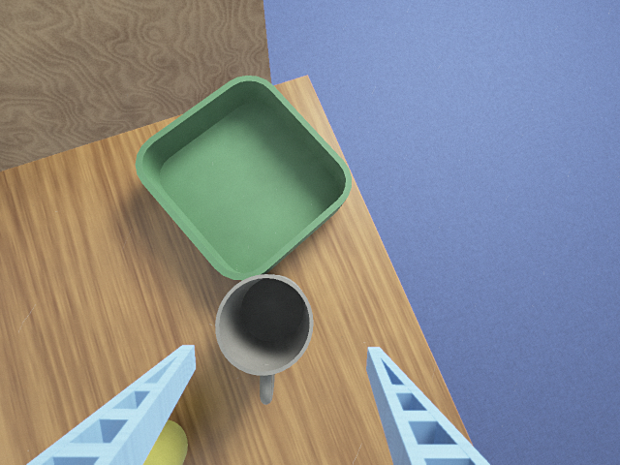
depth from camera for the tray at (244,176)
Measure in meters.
Roughly 0.335 m
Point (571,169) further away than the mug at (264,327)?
Yes
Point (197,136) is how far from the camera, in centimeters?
Roughly 33.7 cm
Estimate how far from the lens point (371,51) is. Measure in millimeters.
Roughly 1462 mm
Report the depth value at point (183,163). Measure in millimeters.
Roughly 332 mm
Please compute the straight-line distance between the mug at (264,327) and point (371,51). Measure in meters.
Roughly 1.637 m
